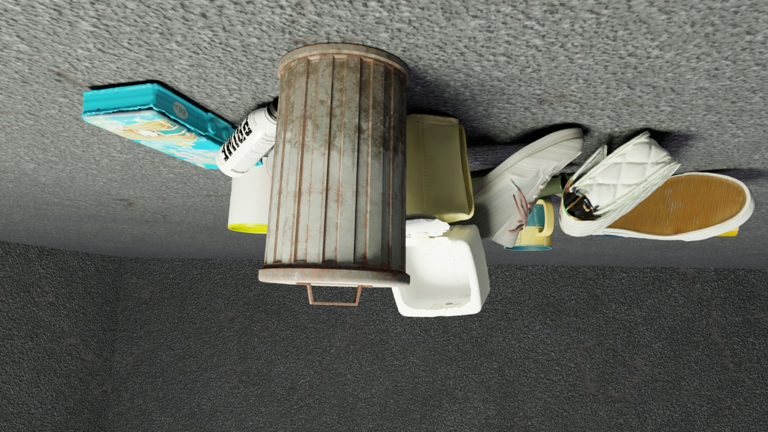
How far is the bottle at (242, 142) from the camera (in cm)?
60.6
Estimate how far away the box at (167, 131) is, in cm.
65.0
